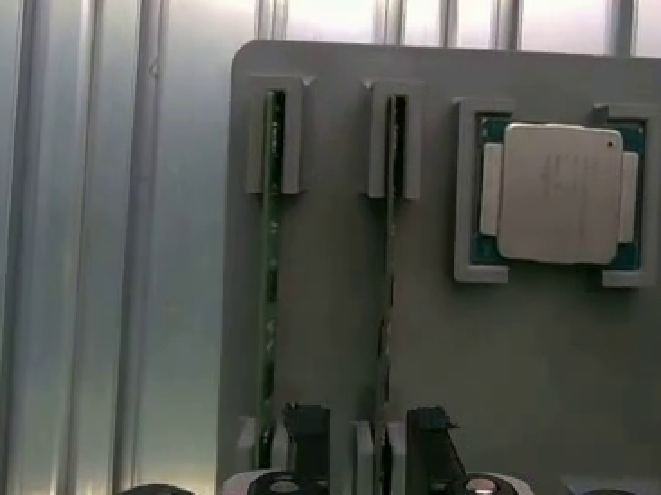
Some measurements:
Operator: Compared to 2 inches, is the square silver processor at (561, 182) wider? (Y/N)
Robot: N
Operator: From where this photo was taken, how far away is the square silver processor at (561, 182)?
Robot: From the viewpoint of this photo, the square silver processor at (561, 182) is 8.7 inches away.
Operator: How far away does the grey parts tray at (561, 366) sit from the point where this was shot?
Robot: Along the camera's viewing axis, the grey parts tray at (561, 366) is 9.2 inches out.
